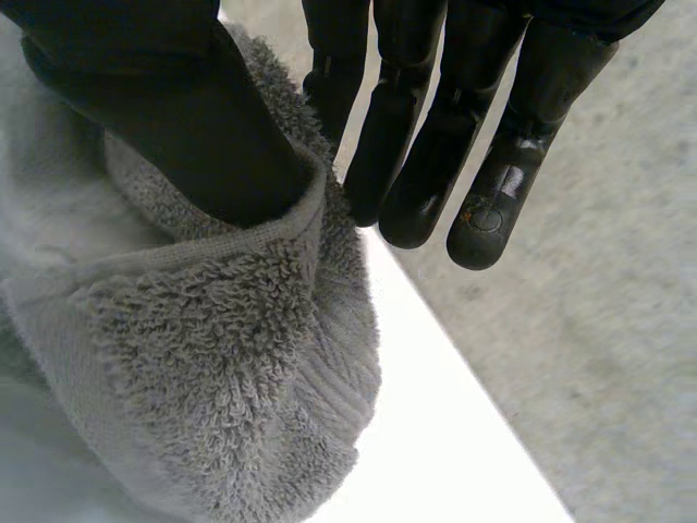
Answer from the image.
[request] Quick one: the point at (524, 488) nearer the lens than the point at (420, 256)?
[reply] Yes.
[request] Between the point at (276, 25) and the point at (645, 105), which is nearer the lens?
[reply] The point at (645, 105).
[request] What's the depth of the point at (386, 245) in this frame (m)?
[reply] 0.703 metres.
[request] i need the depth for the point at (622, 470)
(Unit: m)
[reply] 0.588 metres.
